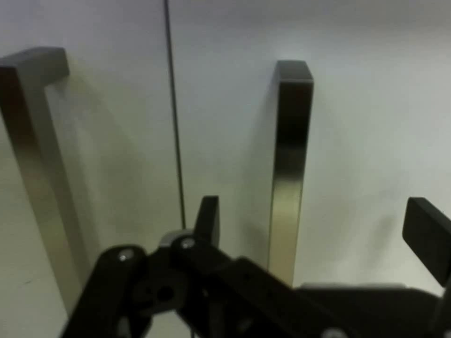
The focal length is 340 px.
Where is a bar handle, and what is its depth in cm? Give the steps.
Position in the image: (291, 173)
Opposite edges: (273, 172), (304, 173)
Size in the image = √((304 − 273)² + (173 − 172)²) = 31 px
Physical size ≈ 1.3 cm
Depth = focal length × physical size / size in the image = 340 × 1.3 / 31 = 14.3 cm
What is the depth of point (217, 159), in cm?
17.0
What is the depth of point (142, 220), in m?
0.19
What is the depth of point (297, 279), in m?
0.20
